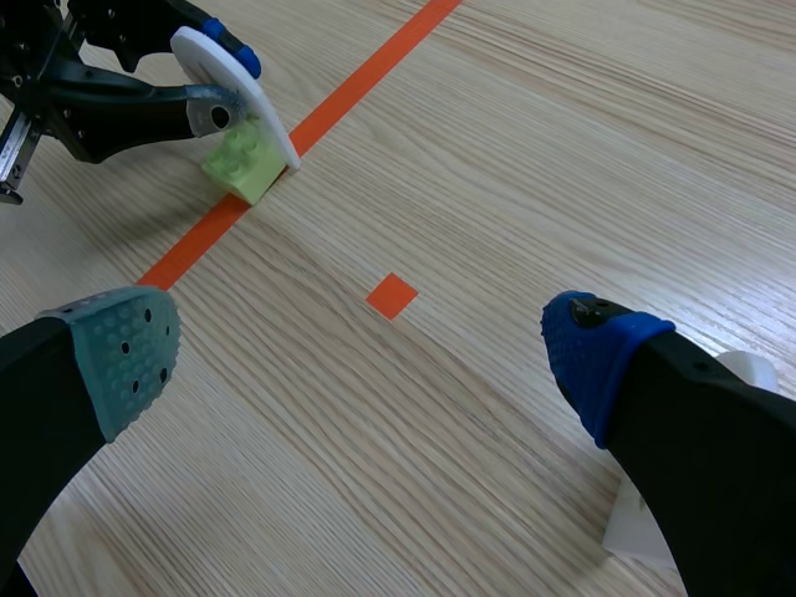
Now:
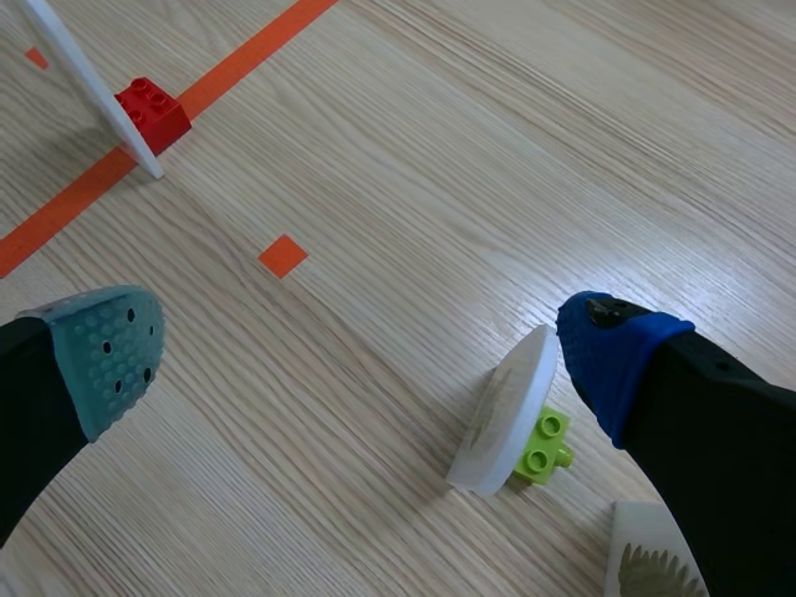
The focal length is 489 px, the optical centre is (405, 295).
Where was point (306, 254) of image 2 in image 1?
[416, 292]
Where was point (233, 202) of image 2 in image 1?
[336, 243]
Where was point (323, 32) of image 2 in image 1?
[414, 68]
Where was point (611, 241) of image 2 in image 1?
[769, 252]
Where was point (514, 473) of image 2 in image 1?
hidden
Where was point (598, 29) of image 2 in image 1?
[715, 22]
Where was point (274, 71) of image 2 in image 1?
[368, 111]
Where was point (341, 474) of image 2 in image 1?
[476, 538]
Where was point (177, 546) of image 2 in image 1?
out of view
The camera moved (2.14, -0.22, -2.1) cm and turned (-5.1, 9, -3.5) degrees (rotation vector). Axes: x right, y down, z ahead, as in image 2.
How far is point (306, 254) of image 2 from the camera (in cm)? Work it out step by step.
In image 1: (416, 292)
Lens distortion: small
With the camera's turn undone = (416, 292) rotated by (5.1, -9, 3.5) degrees = (340, 246)
Shift in x = 340 - 306 = 34 px
Pixels from centre = 340 - 405 = -65 px
Depth = (focal length × move right - pixels from centre × move ahead) / shift = (489 × 2.14 - (-65) × (-2.1)) / 34 = (1046.46 - 136.5) / 34 = 909.96 / 34 = 26.8 cm
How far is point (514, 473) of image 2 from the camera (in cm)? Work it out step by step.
In image 1: hidden, so can't triangulate
Depth ≈ 22.3 cm
